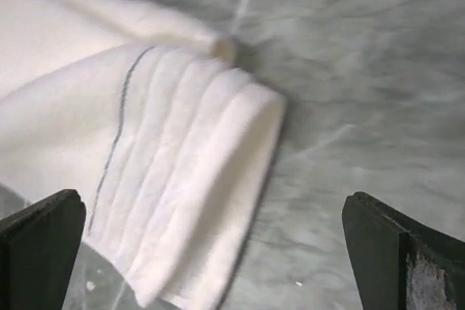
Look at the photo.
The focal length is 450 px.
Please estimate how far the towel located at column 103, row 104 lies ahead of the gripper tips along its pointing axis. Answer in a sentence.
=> Along where the gripper points, the separation between its tips and the towel located at column 103, row 104 is 4in.
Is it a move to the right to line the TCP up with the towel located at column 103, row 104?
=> No
